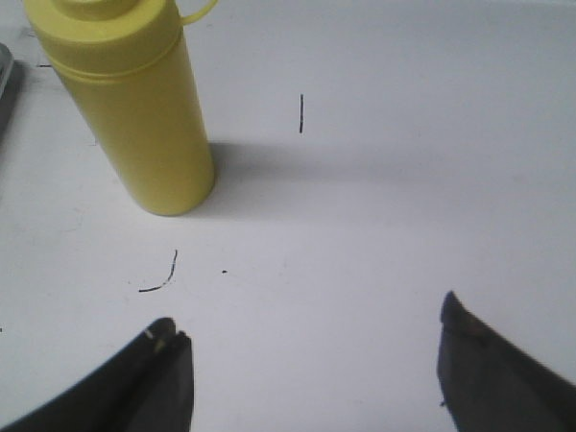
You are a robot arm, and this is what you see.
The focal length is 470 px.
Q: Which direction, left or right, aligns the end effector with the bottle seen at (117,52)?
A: Left
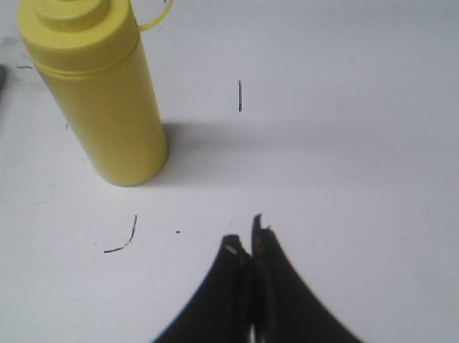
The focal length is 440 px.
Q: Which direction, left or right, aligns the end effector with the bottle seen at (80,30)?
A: Left
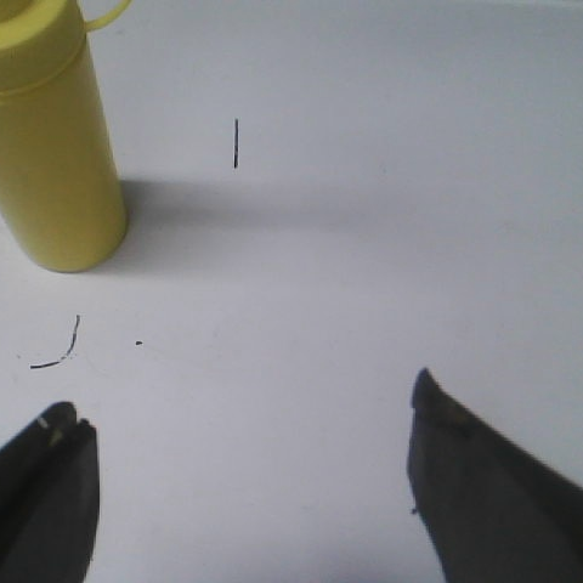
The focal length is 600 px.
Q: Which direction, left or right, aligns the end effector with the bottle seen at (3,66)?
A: Left
